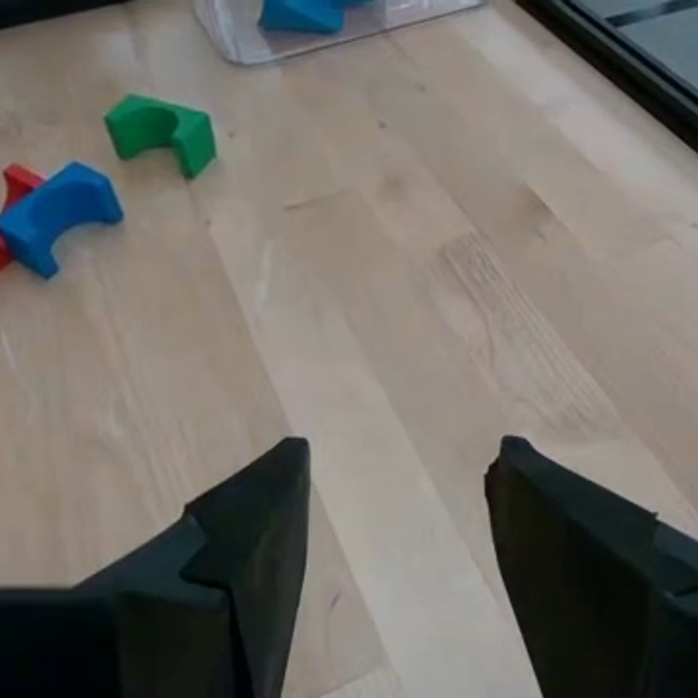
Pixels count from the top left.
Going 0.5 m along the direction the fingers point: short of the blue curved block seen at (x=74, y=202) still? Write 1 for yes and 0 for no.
0
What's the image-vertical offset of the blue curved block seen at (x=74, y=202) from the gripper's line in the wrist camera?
0.009 m up
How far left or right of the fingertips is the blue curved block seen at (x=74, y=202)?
0.168 m left
